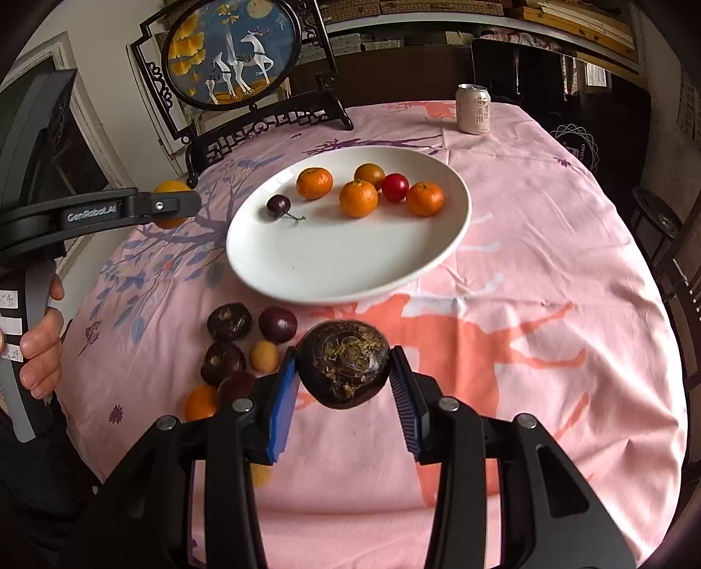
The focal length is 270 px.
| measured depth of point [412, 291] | 214 millimetres |
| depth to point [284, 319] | 199 millimetres |
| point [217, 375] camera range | 184 millimetres |
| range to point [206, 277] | 287 millimetres |
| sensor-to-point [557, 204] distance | 235 millimetres |
